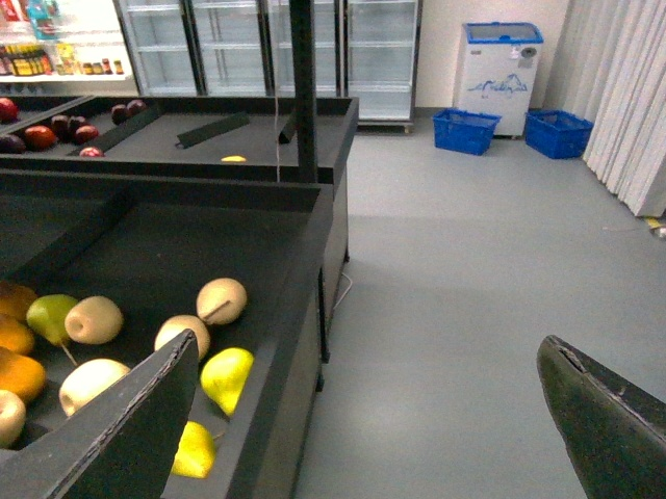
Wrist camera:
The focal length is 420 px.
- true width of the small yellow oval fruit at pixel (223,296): 83 millimeters
